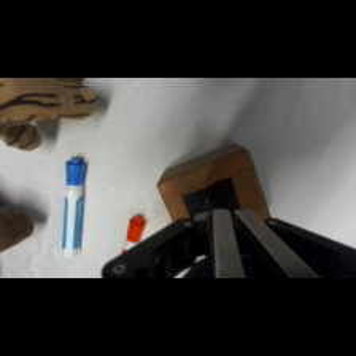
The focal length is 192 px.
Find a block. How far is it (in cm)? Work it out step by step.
Pixel: (213, 185)
Edges: (169, 210), (258, 178)
Apparent span = sqrt((258 - 169)^2 + (210 - 178)^2) = 95 px
Actual span: about 8.5 cm
Depth = focal length * actual span / apparent span = 192 * 8.5 / 95 = 17.2 cm
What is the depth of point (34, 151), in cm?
21.3
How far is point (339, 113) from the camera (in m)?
0.182
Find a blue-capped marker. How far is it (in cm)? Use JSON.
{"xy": [73, 205], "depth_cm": 21.3}
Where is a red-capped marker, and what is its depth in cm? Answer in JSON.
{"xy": [135, 231], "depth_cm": 21.5}
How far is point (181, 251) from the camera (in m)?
0.107
